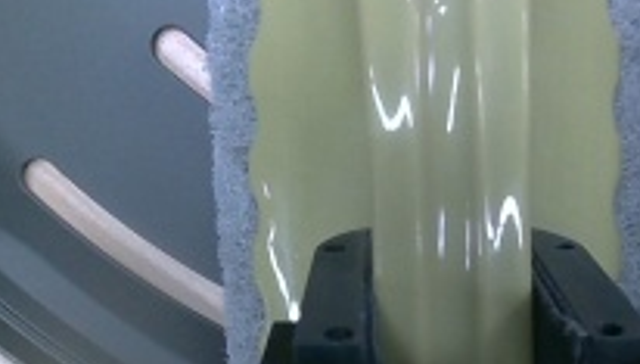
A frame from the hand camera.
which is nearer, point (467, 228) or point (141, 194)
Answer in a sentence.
Between point (467, 228) and point (141, 194), the lens is nearest to point (467, 228).

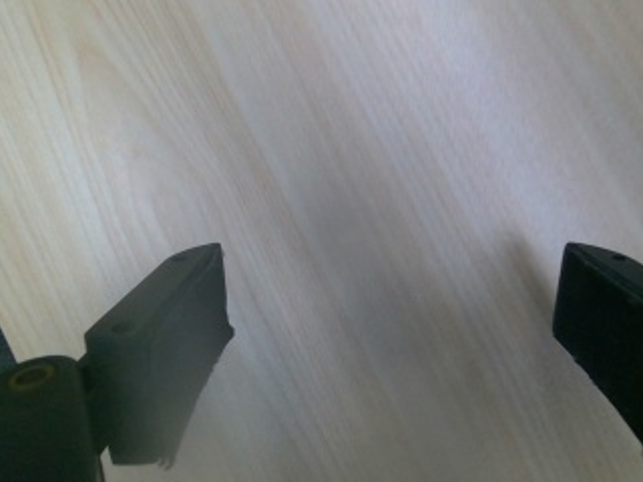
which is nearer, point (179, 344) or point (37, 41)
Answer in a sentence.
Between point (179, 344) and point (37, 41), the lens is nearest to point (179, 344).

